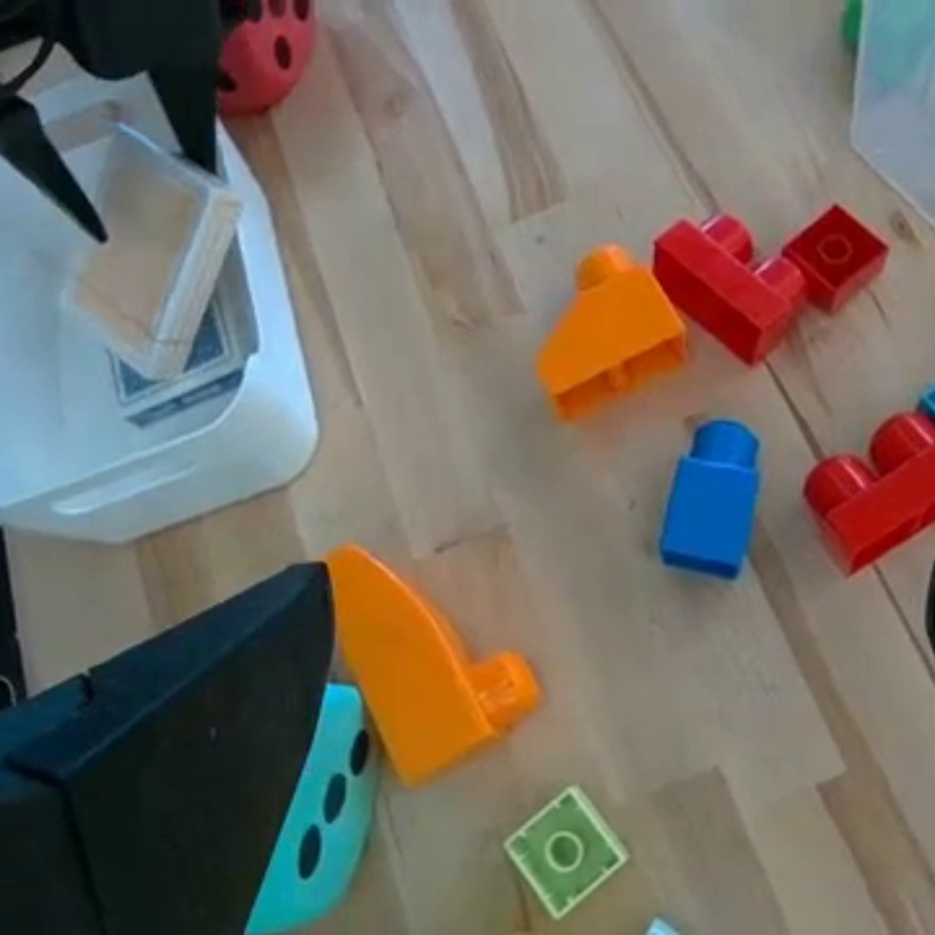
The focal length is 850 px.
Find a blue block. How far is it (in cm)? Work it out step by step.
Pixel: (712, 499)
Edge pixels: (700, 572), (724, 418)
Size in pixels = sqrt((724 - 700)**2 + (572 - 418)**2) = 156 px
True size ~ 6.3 cm
Depth = focal length * true size / size in pixels = 850 * 6.3 / 156 = 34.3 cm
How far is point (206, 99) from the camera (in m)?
0.346
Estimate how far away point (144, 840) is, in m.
0.067
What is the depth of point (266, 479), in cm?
37.9
